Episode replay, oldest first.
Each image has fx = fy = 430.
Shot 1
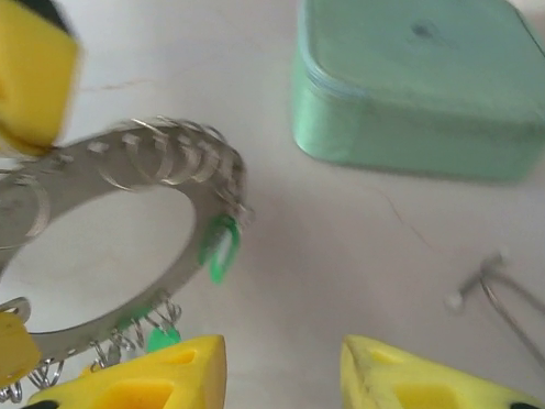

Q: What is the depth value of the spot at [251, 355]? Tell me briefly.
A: Somewhere near 29.5 cm.
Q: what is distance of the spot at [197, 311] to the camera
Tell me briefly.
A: Around 30.9 cm.
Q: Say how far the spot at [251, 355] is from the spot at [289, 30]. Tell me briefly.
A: About 42.9 cm.
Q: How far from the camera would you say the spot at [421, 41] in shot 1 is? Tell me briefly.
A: Maybe 41.5 cm.
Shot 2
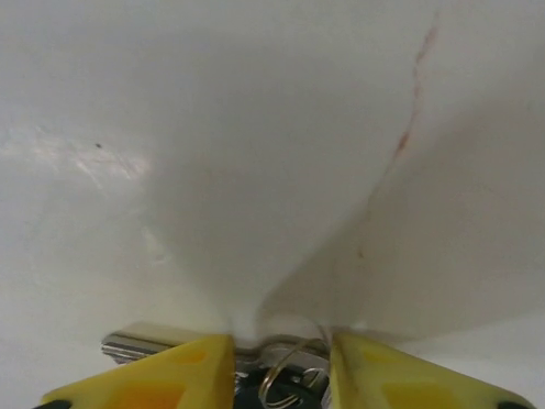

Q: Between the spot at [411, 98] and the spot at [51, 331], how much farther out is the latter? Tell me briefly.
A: Roughly 2.5 cm.
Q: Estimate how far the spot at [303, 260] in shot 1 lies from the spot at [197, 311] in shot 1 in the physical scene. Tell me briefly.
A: 9.3 cm or so.
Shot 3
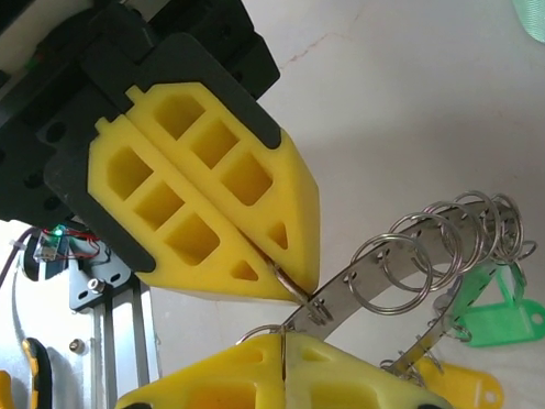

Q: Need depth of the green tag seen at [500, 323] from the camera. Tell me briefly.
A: About 23.3 cm from the camera.
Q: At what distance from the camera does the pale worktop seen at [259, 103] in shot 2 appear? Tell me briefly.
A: 6.8 cm from the camera.
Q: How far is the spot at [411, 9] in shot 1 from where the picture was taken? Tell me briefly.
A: I'd say 45.4 cm.
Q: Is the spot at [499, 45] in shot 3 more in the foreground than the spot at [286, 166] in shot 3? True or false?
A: False.
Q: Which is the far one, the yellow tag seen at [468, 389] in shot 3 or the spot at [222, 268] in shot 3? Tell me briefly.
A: That's the yellow tag seen at [468, 389] in shot 3.
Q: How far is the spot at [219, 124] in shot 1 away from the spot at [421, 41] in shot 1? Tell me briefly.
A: It comes to 21.4 cm.
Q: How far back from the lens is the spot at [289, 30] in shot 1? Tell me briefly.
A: About 56.4 cm from the camera.
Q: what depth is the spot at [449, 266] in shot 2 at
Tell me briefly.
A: I'd say 8.3 cm.
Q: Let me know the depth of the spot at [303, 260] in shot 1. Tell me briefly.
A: Estimated at 34.8 cm.
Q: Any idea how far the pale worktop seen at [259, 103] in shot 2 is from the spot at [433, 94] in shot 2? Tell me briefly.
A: It's about 2.7 cm.
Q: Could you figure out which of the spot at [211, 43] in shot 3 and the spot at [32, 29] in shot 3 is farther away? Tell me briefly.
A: The spot at [211, 43] in shot 3 is the farther one.
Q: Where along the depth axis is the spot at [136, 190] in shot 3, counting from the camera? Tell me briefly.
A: It's 10.5 cm away.
